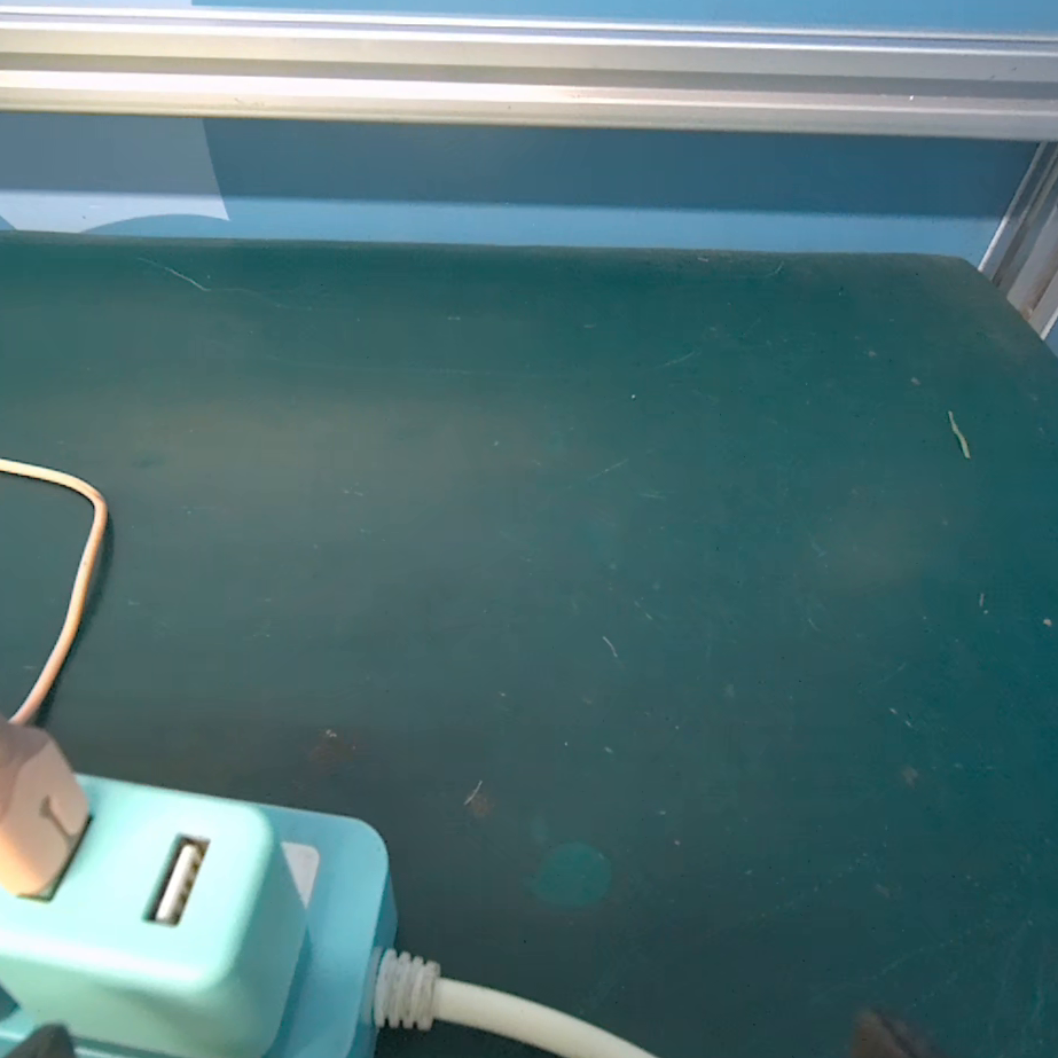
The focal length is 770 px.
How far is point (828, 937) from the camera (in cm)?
18.7
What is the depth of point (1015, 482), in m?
0.301
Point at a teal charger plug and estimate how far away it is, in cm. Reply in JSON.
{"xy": [158, 949], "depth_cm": 11.0}
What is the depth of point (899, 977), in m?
0.182
